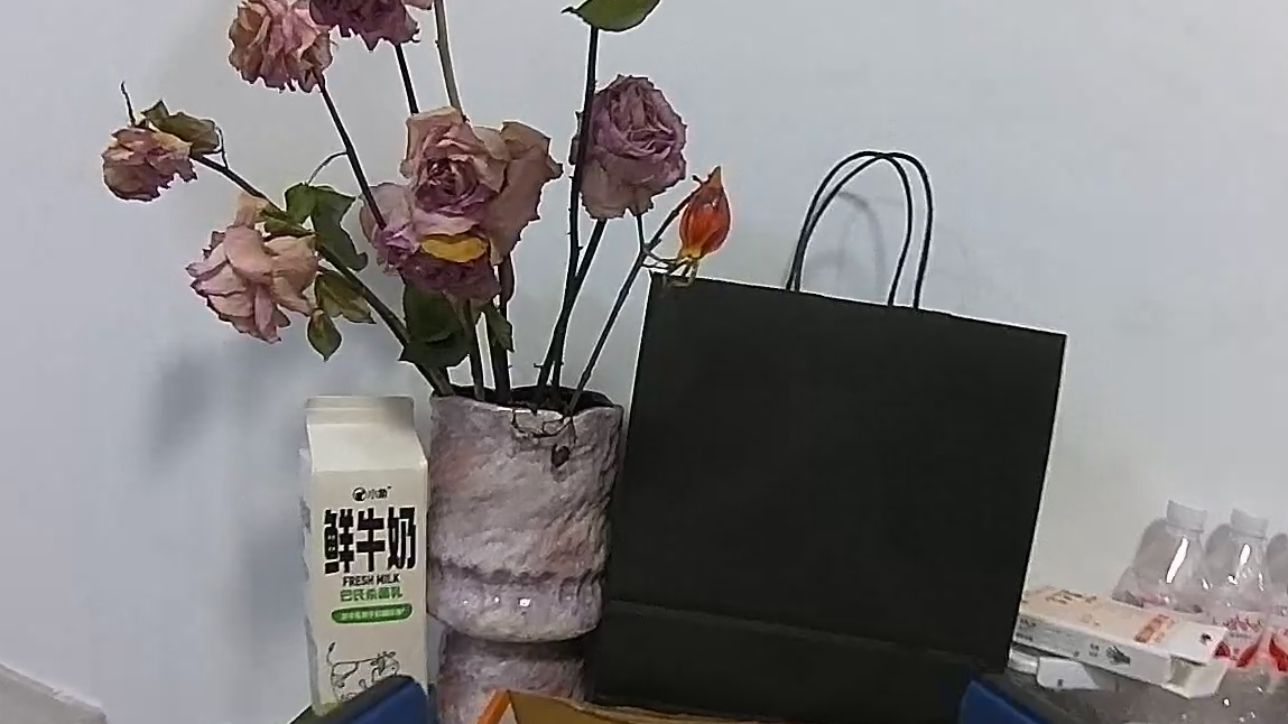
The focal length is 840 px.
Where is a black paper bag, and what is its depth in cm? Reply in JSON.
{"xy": [826, 500], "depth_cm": 49.0}
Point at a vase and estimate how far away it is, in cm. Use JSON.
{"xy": [521, 484], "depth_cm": 48.8}
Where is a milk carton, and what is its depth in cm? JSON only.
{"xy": [360, 460], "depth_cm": 46.7}
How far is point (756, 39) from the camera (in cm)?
54.7
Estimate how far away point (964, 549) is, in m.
0.477
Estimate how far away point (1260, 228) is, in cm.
53.0
